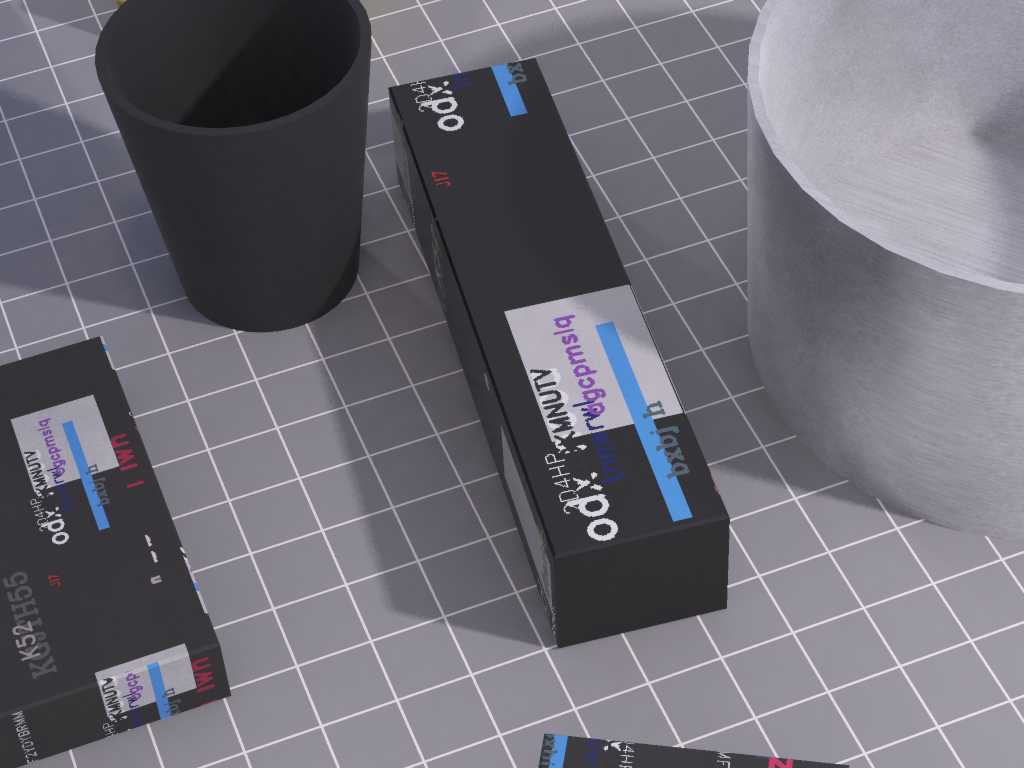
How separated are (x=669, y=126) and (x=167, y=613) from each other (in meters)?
0.250

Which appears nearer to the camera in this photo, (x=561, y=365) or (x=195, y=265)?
(x=561, y=365)

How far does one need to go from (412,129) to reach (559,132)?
0.044 meters

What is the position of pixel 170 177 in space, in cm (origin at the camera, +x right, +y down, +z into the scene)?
(-9.4, -5.7, 66.6)

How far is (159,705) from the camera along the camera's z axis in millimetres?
619

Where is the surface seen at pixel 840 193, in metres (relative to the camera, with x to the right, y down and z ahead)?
(0.100, -0.058, 0.741)

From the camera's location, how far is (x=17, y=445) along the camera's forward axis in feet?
2.163

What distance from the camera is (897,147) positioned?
2.466 ft

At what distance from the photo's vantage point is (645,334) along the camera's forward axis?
0.656 meters

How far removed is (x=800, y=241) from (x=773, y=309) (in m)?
0.040

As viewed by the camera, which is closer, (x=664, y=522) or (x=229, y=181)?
(x=664, y=522)

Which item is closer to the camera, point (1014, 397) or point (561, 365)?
point (1014, 397)

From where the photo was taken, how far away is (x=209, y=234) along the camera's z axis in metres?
0.682

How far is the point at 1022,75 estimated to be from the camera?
74.0cm

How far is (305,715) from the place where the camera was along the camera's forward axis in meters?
0.623

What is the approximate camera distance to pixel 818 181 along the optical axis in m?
0.738

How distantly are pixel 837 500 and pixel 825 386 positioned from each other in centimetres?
3.4

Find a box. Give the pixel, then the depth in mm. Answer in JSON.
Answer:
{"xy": [558, 358], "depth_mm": 651}
